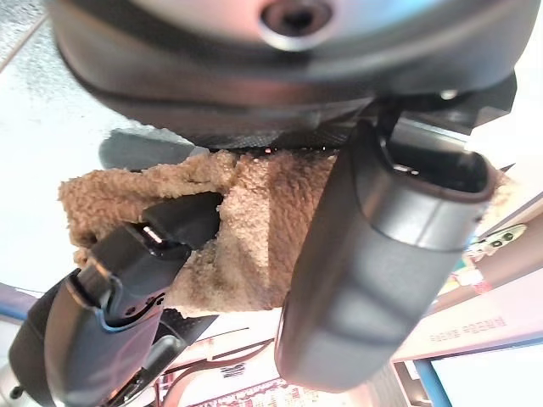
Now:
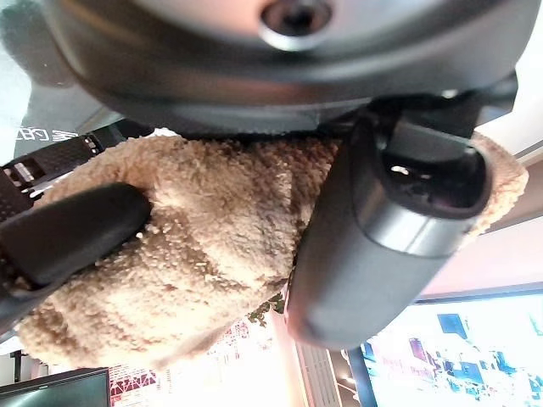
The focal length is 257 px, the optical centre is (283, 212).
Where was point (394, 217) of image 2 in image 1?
moved
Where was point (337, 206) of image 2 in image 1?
on the gripper
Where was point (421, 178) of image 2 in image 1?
on the gripper
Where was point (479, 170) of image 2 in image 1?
on the gripper
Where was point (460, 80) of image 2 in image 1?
on the gripper
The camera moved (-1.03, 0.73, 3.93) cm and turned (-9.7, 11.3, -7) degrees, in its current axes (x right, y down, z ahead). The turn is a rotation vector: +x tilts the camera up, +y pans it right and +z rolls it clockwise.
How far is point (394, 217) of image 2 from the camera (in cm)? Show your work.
In image 1: it moved, so can't triangulate
Depth by eye ≈ 5.9 cm
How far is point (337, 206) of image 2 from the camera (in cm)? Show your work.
In image 1: it moves with the camera, so can't triangulate
Depth by eye ≈ 7.3 cm
